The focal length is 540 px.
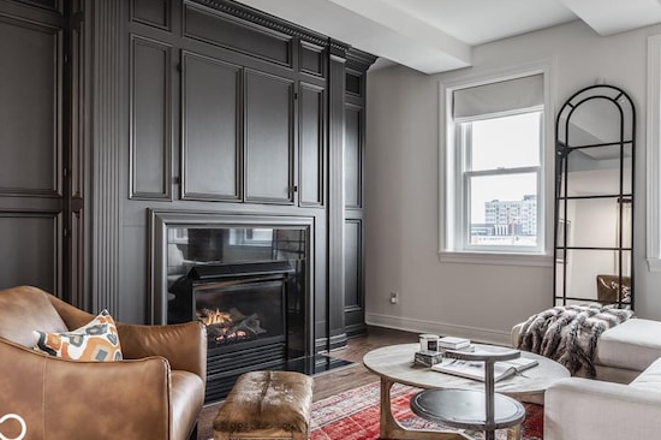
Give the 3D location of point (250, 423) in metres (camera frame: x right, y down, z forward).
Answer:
(-0.29, 0.73, 1.90)

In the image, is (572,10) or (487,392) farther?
(572,10)

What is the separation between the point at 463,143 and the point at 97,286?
3540 millimetres

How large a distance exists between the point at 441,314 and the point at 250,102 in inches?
107

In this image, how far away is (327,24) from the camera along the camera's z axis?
3.94 meters

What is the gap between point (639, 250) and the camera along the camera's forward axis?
4.06 m

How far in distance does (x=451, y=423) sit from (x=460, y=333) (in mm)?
3280

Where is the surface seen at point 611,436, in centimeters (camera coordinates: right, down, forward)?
(83, 64, 162)

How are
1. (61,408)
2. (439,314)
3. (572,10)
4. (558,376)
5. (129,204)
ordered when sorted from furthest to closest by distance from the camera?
(439,314)
(572,10)
(129,204)
(558,376)
(61,408)

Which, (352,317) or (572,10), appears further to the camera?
(352,317)

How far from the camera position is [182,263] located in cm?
345

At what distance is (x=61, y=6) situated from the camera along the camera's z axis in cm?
310

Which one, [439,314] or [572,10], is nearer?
[572,10]

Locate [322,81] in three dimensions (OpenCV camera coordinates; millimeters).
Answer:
(-66, -1139, 4417)

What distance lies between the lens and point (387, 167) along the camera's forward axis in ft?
18.3

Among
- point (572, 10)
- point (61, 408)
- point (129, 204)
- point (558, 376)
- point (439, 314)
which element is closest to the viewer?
point (61, 408)

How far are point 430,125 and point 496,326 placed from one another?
1.98 m

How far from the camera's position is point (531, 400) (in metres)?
3.14

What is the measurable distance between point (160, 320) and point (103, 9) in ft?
6.10

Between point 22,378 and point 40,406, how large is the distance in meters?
0.11

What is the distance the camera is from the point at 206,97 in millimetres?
3570

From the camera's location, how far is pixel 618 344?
296 cm

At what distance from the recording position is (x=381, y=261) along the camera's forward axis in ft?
18.4
